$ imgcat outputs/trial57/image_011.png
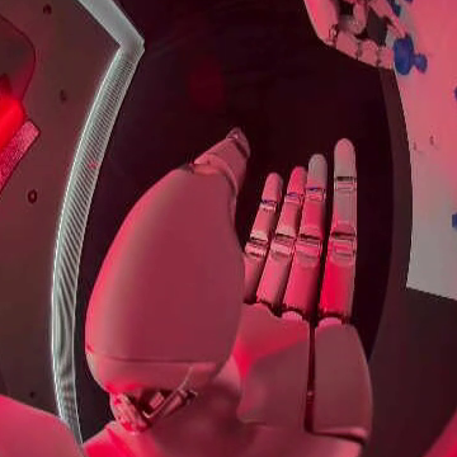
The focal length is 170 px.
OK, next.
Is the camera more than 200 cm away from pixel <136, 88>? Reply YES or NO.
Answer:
NO
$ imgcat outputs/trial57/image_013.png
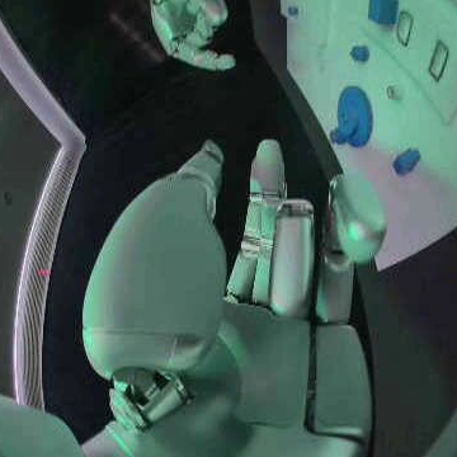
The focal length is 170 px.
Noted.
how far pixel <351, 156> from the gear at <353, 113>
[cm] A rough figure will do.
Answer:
Roughly 6 cm
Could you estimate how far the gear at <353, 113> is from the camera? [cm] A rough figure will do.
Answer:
Roughly 15 cm
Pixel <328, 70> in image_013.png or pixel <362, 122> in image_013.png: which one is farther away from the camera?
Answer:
Pixel <328, 70> in image_013.png
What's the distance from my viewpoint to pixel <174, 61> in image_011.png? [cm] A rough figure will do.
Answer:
Roughly 97 cm
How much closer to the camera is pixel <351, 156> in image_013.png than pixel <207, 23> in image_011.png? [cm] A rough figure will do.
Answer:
72 cm
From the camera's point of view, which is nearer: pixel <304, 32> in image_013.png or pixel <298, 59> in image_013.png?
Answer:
Pixel <304, 32> in image_013.png
